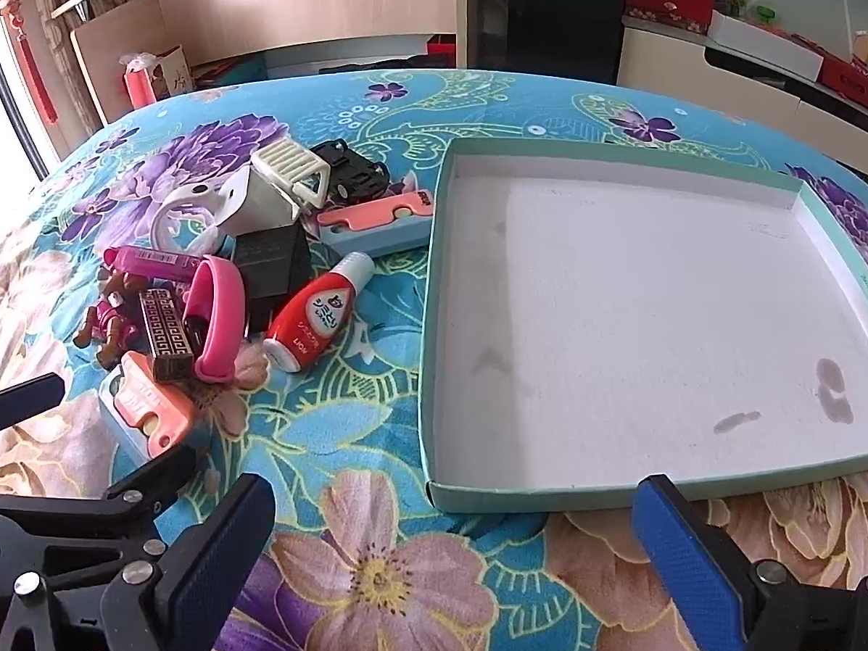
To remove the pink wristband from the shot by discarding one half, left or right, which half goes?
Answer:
Left.
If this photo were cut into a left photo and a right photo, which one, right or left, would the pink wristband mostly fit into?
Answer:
Left.
